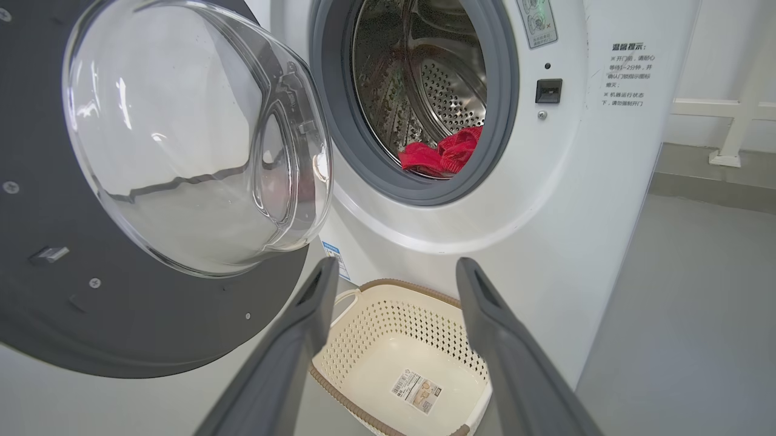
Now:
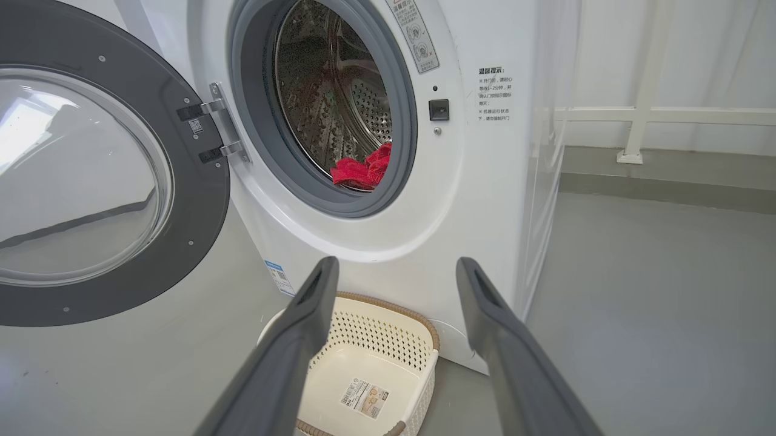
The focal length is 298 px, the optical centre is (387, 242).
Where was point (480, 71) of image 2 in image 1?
[614, 47]
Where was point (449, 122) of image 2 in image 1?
[559, 105]
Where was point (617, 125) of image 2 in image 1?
[713, 121]
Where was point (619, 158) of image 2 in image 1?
[713, 159]
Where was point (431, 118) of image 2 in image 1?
[537, 101]
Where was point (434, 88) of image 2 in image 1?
[546, 66]
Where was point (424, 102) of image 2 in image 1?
[531, 81]
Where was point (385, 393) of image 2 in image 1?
[438, 389]
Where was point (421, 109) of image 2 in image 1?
[525, 90]
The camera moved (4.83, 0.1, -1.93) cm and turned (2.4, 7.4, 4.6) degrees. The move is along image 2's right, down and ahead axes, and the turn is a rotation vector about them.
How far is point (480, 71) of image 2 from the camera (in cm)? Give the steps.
In image 1: (614, 47)
Lens distortion: too large to triangulate
Depth by eye ≈ 26.4 cm
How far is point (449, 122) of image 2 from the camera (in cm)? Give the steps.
In image 1: (559, 105)
Lens distortion: small
With the camera's turn undone = (559, 105) rotated by (-2.4, -7.4, -4.6) degrees = (499, 117)
Disparity in x = 499 − 449 = 50 px
Pixels from centre = 499 − 387 = 112 px
Depth = (focal length × move right − pixels from centre × move ahead) / disparity = (298 × 4.83 − 112 × (-1.93)) / 50 = (1439.34 − (-216.16)) / 50 = 1655.5 / 50 = 33.1 cm
